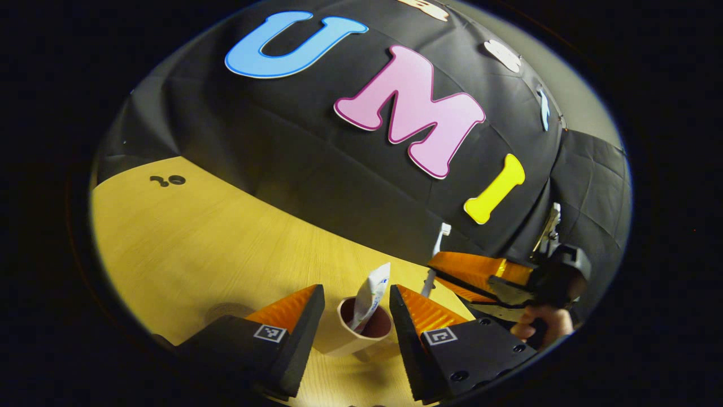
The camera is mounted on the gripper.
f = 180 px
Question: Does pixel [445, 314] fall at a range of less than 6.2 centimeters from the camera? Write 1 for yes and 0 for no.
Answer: 0

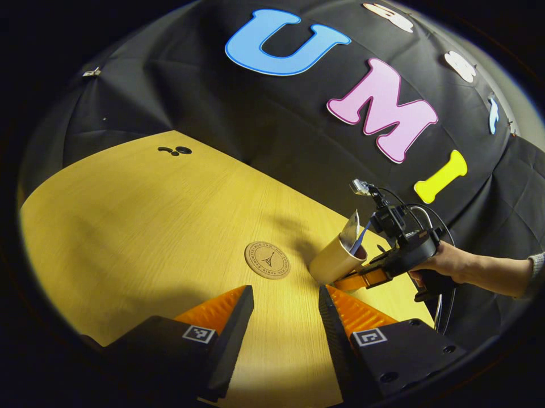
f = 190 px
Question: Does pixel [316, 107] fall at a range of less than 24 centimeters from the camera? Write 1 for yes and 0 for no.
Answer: 0

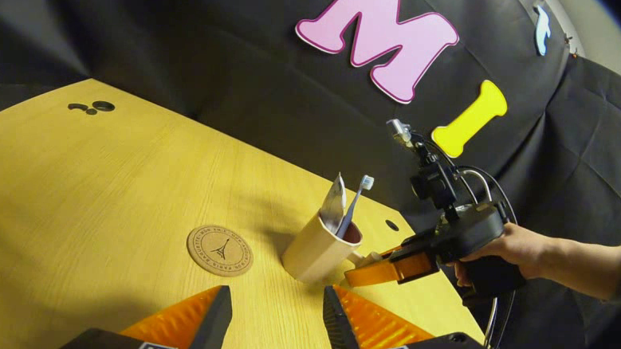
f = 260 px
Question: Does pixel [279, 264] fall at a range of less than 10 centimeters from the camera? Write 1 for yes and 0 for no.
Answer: 0

